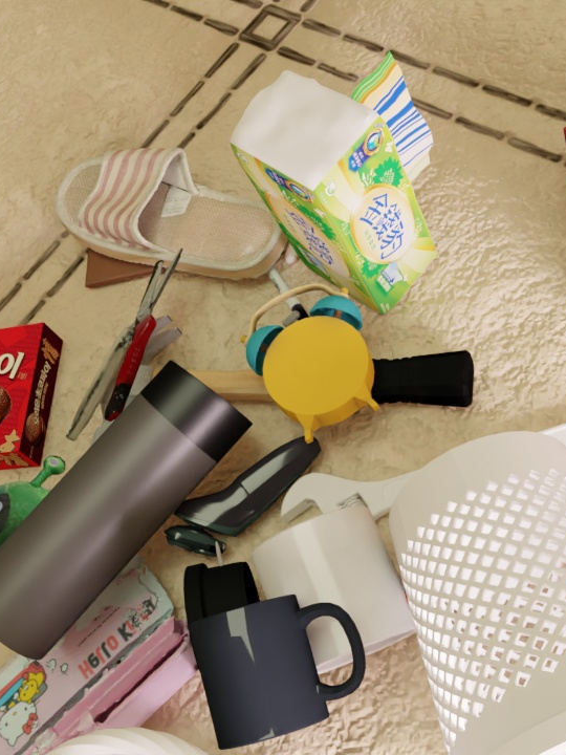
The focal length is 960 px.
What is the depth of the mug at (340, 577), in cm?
67.9
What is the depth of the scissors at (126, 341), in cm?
82.7
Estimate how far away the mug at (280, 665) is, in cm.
59.8
